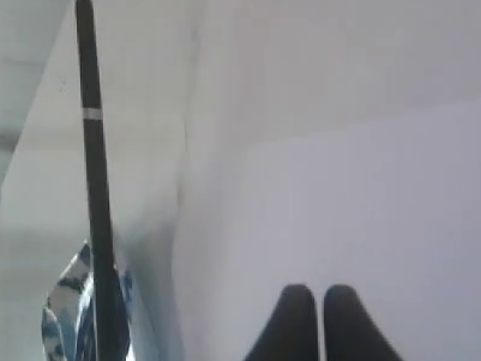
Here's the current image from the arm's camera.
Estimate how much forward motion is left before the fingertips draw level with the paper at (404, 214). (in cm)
About 4.5 cm
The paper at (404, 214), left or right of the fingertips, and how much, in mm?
25 mm right
